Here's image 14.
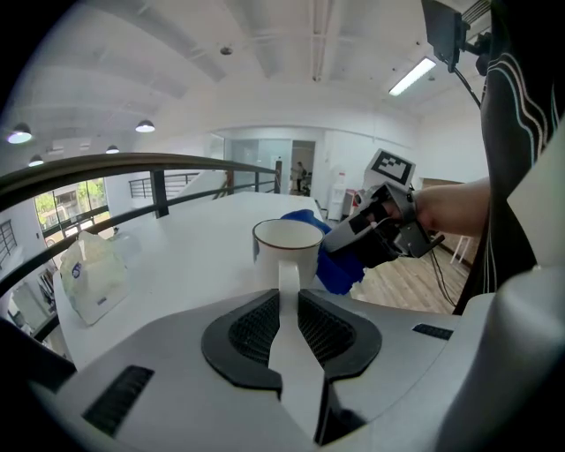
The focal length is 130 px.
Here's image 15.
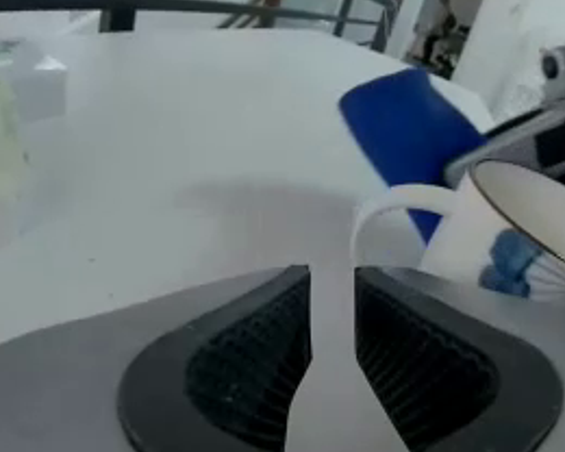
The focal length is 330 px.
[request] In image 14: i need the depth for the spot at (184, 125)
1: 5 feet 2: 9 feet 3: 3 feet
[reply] 2: 9 feet
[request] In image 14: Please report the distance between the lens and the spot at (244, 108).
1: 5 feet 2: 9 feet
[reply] 2: 9 feet
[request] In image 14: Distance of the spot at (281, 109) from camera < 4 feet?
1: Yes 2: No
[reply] 2: No
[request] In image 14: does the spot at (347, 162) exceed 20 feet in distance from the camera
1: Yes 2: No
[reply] 2: No
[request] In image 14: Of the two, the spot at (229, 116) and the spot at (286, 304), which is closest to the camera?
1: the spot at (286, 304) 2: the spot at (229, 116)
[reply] 1: the spot at (286, 304)
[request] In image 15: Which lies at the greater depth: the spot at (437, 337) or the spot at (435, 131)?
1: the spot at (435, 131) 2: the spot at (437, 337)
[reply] 1: the spot at (435, 131)
